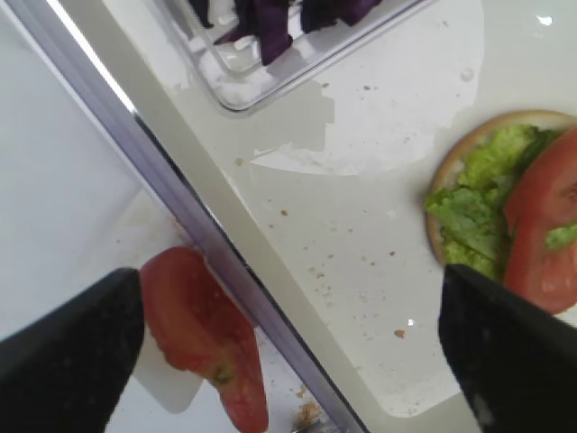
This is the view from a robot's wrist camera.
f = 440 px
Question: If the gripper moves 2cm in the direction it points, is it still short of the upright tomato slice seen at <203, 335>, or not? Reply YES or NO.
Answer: YES

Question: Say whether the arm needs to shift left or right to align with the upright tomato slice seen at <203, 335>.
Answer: left

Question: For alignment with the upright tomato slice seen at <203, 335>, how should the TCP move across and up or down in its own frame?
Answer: 3.4cm to the left / 4.3cm down

